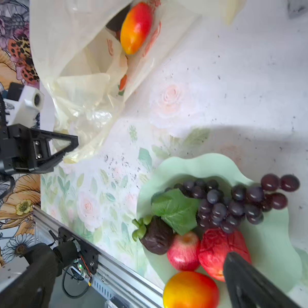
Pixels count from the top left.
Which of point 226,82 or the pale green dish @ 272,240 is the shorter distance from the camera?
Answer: Measured from the camera, the closer of point 226,82 and the pale green dish @ 272,240 is the pale green dish @ 272,240.
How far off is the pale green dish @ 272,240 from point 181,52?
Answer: A string stretched from point 181,52 to the pale green dish @ 272,240 would measure 30.5 cm.
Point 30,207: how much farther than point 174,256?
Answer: The extra depth of point 30,207 over point 174,256 is 40.4 cm.
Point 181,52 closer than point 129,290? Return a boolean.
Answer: True
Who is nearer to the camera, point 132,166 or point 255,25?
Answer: From the camera's viewpoint, the closer of point 132,166 and point 255,25 is point 255,25.
